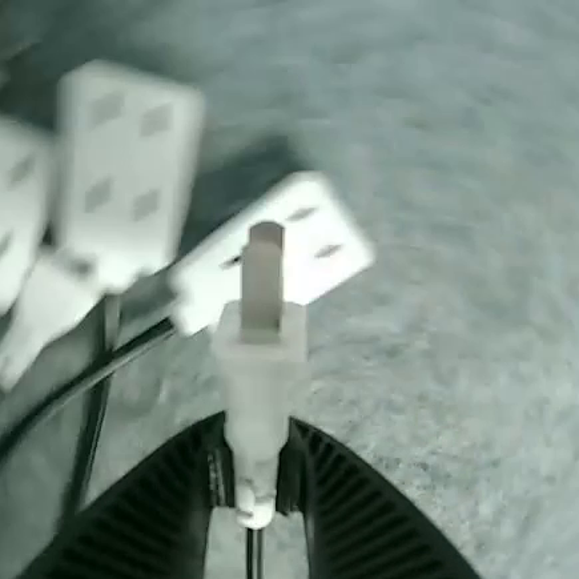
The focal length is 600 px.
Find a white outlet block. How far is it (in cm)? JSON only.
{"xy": [132, 123], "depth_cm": 14.7}
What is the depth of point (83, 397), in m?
0.188
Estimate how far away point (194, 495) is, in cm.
10.2
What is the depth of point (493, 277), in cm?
18.3
